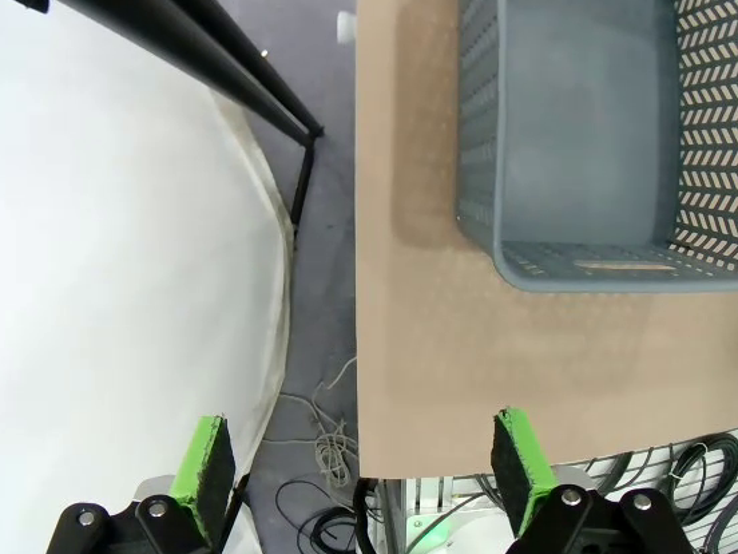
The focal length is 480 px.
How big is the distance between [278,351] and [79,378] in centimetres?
87.4

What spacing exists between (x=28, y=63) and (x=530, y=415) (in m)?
0.525

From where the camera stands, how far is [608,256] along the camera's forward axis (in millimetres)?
312

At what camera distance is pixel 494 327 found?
380mm

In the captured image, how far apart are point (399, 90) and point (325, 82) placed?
0.920 metres

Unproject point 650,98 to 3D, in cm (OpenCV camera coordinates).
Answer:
(23.6, -15.3, 34.3)

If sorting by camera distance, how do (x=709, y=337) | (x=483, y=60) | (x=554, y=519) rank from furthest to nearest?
(x=709, y=337)
(x=483, y=60)
(x=554, y=519)

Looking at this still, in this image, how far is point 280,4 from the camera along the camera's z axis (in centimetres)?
112.0

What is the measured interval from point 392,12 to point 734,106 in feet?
0.892

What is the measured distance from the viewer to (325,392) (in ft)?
4.389

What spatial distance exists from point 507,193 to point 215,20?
0.815 ft

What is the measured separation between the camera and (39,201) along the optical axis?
0.332 metres

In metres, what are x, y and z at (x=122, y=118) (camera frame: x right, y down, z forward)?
(-0.274, -0.175, 0.470)

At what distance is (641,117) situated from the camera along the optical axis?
346 mm

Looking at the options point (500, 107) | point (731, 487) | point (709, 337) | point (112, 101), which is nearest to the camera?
point (500, 107)

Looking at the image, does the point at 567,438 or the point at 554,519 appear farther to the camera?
the point at 567,438

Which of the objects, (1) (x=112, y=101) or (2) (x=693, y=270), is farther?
(1) (x=112, y=101)

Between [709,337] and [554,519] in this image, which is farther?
[709,337]

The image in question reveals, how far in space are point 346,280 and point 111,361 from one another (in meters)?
0.870

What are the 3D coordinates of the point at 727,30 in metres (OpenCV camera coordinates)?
(0.275, -0.194, 0.265)

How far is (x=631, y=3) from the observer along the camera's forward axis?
32.5cm

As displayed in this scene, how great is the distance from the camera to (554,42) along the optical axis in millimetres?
332

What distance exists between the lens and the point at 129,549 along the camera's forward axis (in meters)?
0.085
